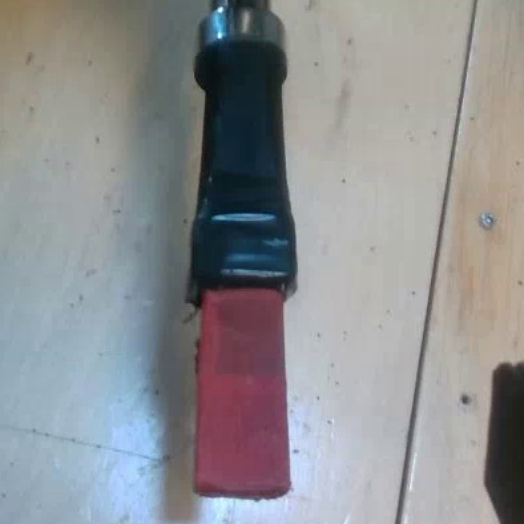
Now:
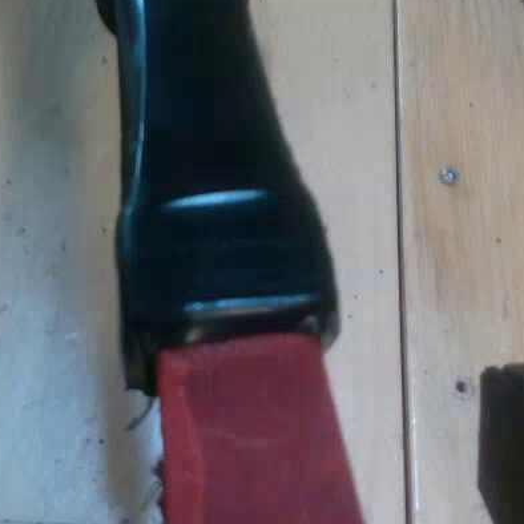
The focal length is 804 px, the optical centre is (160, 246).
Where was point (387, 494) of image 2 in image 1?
[386, 475]
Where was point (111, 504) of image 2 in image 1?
[157, 442]
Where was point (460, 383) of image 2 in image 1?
[465, 397]
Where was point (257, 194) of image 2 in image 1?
moved
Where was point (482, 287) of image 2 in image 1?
[498, 320]
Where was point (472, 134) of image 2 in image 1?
[515, 188]
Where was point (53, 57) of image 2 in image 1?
[165, 71]
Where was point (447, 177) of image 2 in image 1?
[485, 222]
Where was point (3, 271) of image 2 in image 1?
[98, 242]
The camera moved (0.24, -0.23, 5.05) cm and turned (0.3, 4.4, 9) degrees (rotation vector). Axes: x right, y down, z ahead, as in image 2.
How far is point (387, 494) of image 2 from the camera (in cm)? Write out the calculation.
In image 1: (386, 475)
Lens distortion: small
Without the rotation = (386, 475) rotated by (-0.3, -4.4, -9) degrees = (354, 442)
Shift in y = 442 − 494 = -52 px
Pixels from centre = 442 − 246 = 196 px
Depth = (focal length × move down − pixels from centre × move ahead) / shift = (804 × (-0.23) − 196 × 5.05) / (-52) = (-184.92 − 989.8) / (-52) = -1174.72 / (-52) = 22.6 cm
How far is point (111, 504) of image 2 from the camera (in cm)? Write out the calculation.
In image 1: (157, 442)
Lens distortion: small
Without the rotation = (157, 442) rotated by (-0.3, -4.4, -9) degrees = (127, 450)
Shift in y = 450 − 504 = -54 px
Pixels from centre = 450 − 246 = 204 px
Depth = (focal length × move down − pixels from centre × move ahead) / shift = (804 × (-0.23) − 204 × 5.05) / (-54) = (-184.92 − 1030.2) / (-54) = -1215.12 / (-54) = 22.5 cm
